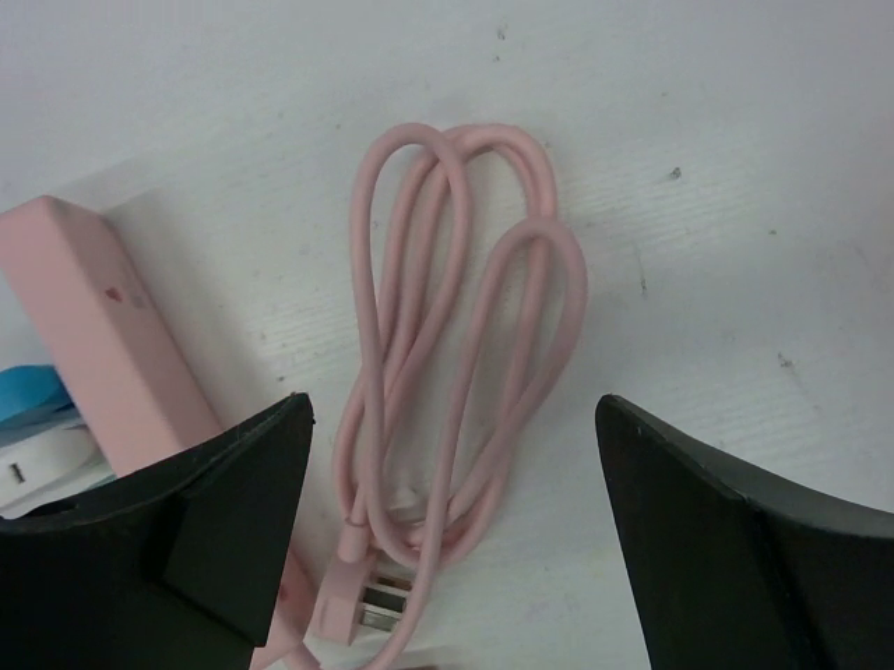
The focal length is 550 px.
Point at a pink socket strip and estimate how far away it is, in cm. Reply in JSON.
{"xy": [401, 331], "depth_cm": 21.9}
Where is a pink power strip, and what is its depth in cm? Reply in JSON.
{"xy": [70, 271], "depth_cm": 20.0}
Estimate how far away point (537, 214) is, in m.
0.206
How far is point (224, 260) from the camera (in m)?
0.238
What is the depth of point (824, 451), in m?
0.206
